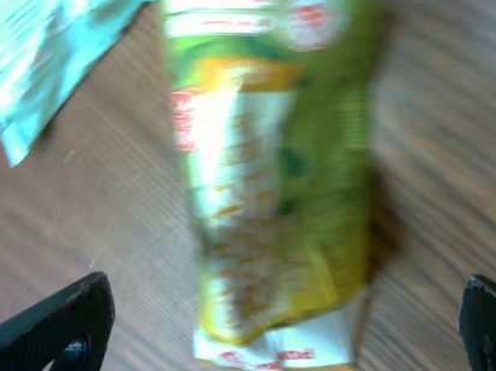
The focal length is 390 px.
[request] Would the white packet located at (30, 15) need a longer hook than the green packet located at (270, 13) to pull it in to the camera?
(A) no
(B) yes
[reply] (B)
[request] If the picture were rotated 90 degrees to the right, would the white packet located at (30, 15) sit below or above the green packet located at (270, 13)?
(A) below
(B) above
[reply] (B)
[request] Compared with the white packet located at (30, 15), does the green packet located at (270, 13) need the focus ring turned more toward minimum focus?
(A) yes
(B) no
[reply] (A)
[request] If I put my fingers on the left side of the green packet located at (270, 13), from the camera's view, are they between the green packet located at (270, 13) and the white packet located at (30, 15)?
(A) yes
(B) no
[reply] (A)
